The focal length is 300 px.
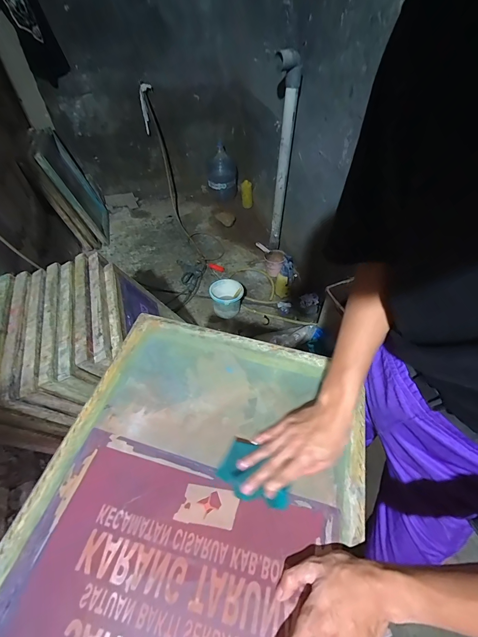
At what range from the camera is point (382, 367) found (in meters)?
0.470

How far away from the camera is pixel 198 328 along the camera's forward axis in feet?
1.962

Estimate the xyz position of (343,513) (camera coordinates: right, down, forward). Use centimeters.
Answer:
(14.5, 27.0, 40.9)

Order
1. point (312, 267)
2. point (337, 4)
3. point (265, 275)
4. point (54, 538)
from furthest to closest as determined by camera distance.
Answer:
1. point (265, 275)
2. point (312, 267)
3. point (337, 4)
4. point (54, 538)

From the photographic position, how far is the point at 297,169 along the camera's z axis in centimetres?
150.6

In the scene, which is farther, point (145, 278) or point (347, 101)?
point (145, 278)

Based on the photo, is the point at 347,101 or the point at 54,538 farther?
the point at 347,101

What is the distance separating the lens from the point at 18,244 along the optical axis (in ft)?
5.050

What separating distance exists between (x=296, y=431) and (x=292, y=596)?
0.610 feet

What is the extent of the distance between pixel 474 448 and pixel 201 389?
0.401 metres

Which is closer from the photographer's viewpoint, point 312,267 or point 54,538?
point 54,538

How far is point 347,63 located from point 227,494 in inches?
56.04

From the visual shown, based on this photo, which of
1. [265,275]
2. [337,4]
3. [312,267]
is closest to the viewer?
[337,4]

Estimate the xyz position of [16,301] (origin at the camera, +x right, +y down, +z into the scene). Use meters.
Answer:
(-0.676, -0.052, 0.895)

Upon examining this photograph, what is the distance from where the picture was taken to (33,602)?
343 millimetres

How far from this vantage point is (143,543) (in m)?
0.384

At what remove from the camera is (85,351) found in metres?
0.788

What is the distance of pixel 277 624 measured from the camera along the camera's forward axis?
34.1 centimetres

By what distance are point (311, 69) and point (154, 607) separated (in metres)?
1.693

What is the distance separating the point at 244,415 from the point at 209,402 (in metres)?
0.063

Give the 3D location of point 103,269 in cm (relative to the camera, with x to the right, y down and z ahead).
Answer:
(-47.1, -17.2, 102.4)

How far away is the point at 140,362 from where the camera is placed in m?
0.542

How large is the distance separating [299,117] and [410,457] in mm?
1462
